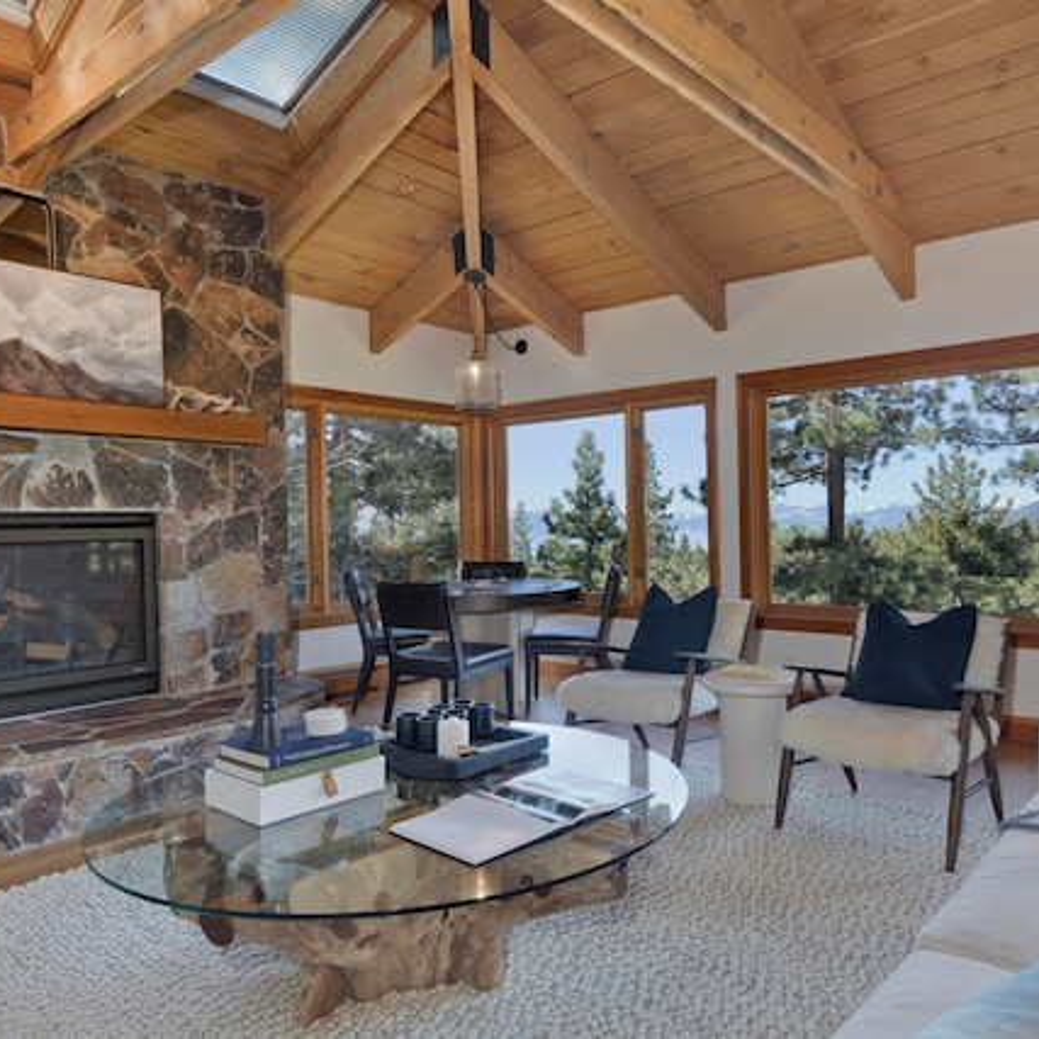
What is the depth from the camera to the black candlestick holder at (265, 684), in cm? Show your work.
Edges: (266, 630), (265, 753)
True size across the line of sight ≈ 31.1 cm
Apparent size = sqrt((266 - 265)^2 + (753 - 630)^2) = 123 px
Focal length ≈ 850 px
Distance = focal length * true size / apparent size = 850 * 31.1 / 123 = 214.9 cm
